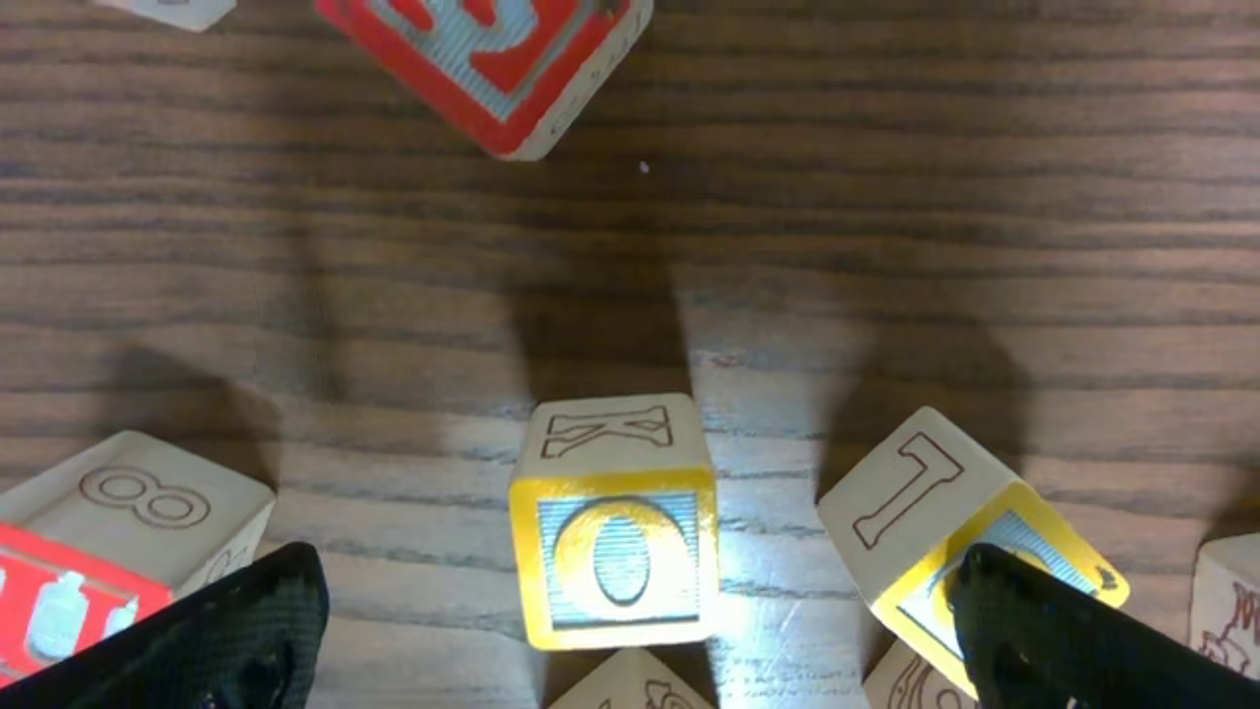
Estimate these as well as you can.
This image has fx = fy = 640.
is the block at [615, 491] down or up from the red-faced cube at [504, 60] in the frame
Down.

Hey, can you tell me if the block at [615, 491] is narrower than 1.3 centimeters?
No.

